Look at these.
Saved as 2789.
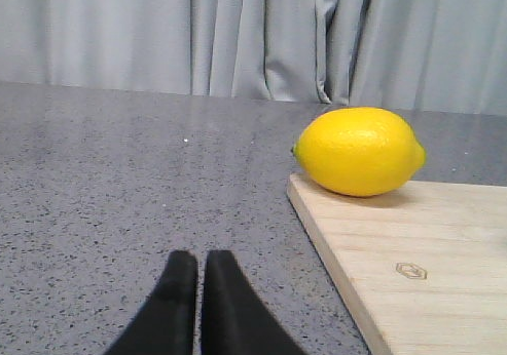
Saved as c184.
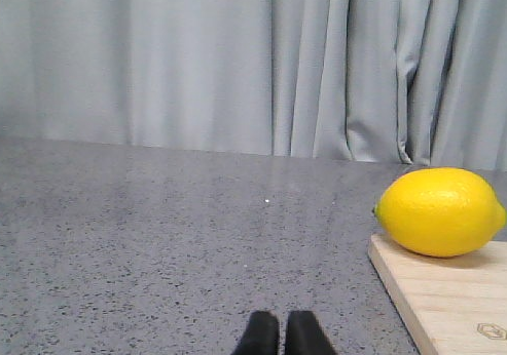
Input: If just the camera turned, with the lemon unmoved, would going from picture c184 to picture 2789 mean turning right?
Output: yes
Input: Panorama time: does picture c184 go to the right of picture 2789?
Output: no
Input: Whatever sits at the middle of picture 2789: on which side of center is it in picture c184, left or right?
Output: right
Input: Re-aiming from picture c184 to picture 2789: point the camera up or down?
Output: down
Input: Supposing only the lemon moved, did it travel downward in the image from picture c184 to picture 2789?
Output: no
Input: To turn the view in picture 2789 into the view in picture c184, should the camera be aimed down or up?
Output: up
